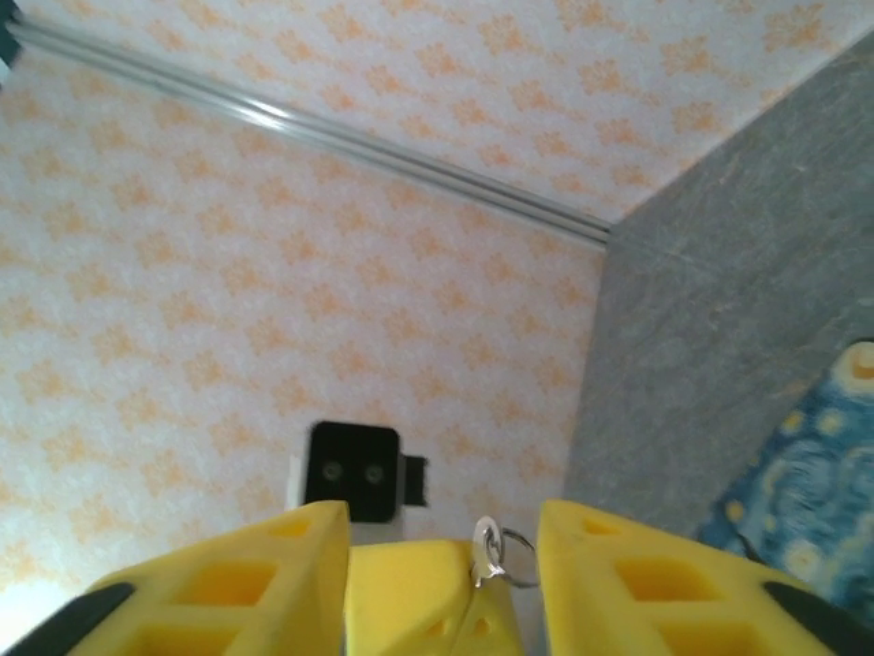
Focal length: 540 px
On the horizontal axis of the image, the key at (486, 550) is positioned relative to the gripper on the right.
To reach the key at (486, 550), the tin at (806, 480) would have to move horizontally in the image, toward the left.
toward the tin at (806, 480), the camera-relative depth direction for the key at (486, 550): farther
